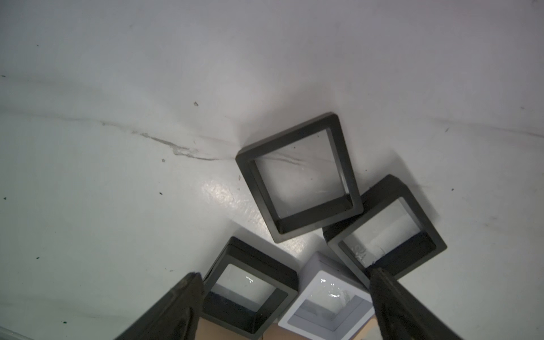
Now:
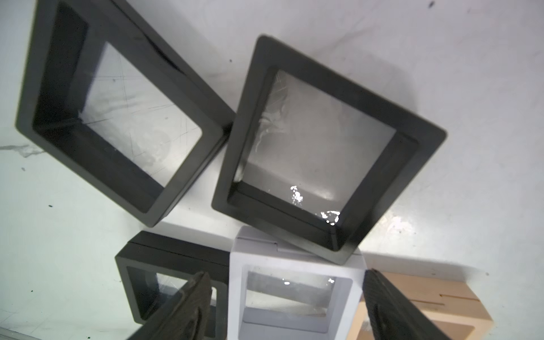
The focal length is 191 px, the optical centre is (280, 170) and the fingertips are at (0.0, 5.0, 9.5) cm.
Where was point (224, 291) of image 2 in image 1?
[293, 295]
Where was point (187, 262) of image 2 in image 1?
[272, 272]
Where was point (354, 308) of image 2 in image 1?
[366, 319]
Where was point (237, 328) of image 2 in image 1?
[289, 317]
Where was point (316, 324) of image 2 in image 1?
[329, 324]
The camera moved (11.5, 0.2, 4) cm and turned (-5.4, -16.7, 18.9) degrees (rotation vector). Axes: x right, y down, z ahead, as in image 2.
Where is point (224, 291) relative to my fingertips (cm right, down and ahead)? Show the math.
Same point in image 1: (293, 295)
Lens distortion: small
Corrected for the turn = (293, 295) rotated by (5.4, 16.7, -18.9) degrees = (388, 261)
Disparity in x = 388 − 224 = 164 px
Pixels from centre = 388 − 280 = 108 px
Depth = (focal length × move right − pixels from centre × move ahead) / disparity = (191 × 11.5 − 108 × 4) / 164 = (2196.5 − 432) / 164 = 1764.5 / 164 = 10.8 cm
Right of the camera ≈ -3.2 cm
Down from the camera ≈ 6.4 cm
Offset = (right, down, depth) − fingertips = (-3.2, 6.4, 10.8) − (0.0, 5.0, 9.5) = (-3.2, 1.4, 1.3) cm
Between the fingers? maybe
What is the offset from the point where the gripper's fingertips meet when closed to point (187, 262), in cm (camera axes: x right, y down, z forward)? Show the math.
Same point in image 1: (272, 272)
Lens distortion: small
Corrected for the turn = (272, 272) rotated by (5.4, 16.7, -18.9) degrees = (358, 243)
Disparity in x = 358 − 187 = 171 px
Pixels from centre = 358 − 280 = 78 px
Depth = (focal length × move right − pixels from centre × move ahead) / disparity = (191 × 11.5 − 78 × 4) / 171 = (2196.5 − 312) / 171 = 1884.5 / 171 = 11.0 cm
Right of the camera ≈ -5.4 cm
Down from the camera ≈ 5.0 cm
Offset = (right, down, depth) − fingertips = (-5.4, 5.0, 11.0) − (0.0, 5.0, 9.5) = (-5.4, 0.0, 1.5) cm
Between the fingers? no
